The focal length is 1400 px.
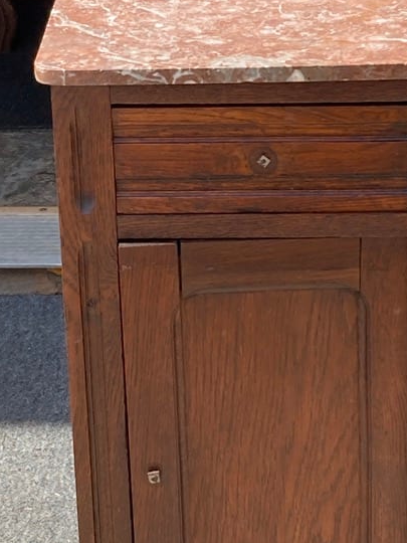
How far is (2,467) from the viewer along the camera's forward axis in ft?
8.61

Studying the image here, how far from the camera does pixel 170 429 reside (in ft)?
5.74

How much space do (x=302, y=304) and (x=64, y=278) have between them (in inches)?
11.4

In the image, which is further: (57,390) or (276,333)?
(57,390)

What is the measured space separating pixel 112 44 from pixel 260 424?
1.65ft

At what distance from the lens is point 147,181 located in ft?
5.33

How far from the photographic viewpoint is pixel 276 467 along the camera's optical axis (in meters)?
1.77

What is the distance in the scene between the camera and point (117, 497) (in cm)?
179

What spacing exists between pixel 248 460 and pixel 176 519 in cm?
12

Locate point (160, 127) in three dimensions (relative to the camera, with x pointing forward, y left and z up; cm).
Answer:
(160, 5, 16)

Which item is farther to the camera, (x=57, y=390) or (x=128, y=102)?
(x=57, y=390)

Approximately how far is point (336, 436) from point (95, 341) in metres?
0.33

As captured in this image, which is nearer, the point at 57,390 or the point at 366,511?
the point at 366,511

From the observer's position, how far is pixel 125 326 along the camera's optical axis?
170 centimetres

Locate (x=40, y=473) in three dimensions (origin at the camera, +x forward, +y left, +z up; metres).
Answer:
(2.60, 0.30, -0.38)

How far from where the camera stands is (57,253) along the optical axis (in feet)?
10.8

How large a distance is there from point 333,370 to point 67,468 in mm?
1017

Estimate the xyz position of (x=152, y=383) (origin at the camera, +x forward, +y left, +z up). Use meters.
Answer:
(1.73, 0.06, -0.14)

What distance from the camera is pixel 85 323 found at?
170 cm

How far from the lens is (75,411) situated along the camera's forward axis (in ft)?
5.73

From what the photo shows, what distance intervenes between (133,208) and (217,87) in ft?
0.58
